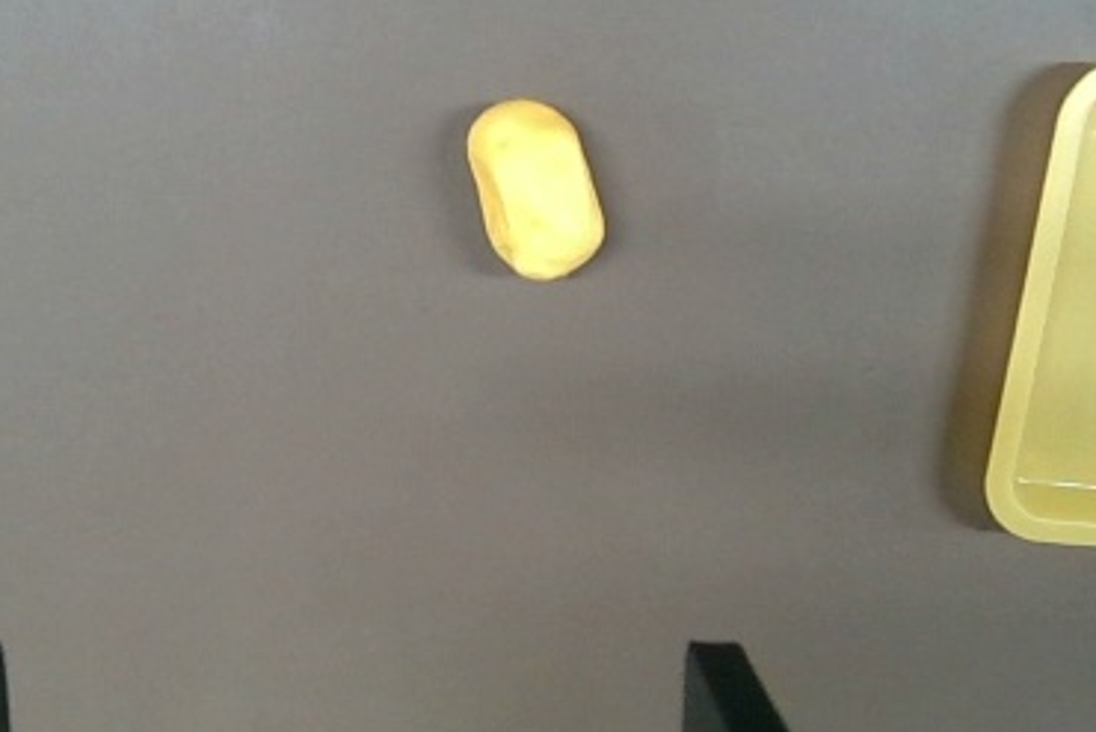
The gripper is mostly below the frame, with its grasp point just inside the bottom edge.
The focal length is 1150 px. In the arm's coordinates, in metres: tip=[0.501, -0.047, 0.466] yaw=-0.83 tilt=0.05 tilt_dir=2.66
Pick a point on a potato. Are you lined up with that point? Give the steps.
Potato: pixel (534, 191)
Going straight down, the gripper lands at: (445, 309)
Error right in the picture ≈ 0.046 m
Error up in the picture ≈ 0.065 m
Picture right, in the arm's axes = (cos(yaw), sin(yaw)) = (cos(-0.83), sin(-0.83)) = (0.675, -0.738)
Picture up, in the arm's axes = (-sin(yaw), cos(yaw)) = (0.738, 0.675)
Move = error right · picture right + error up · picture up = 0.046 · (0.675, -0.738) + 0.065 · (0.738, 0.675) = (0.079, 0.010) m
Goal = tip + move = (0.501, -0.047) + (0.079, 0.010) = (0.580, -0.037) m
Length of the move = √(0.079² + 0.010²) = 0.080 m
Lined up (within 0.02 m)? 0.080 ≥ 0.02, so no
